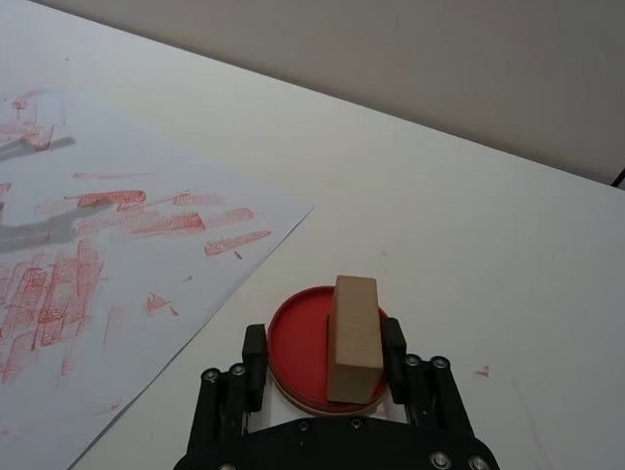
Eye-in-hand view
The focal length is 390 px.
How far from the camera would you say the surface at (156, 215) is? ~252 mm
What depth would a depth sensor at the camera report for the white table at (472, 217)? ~281 mm
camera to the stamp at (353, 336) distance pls ~158 mm
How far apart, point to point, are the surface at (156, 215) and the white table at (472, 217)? ~219 mm
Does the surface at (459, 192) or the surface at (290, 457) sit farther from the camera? the surface at (459, 192)
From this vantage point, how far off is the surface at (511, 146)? ~353 mm
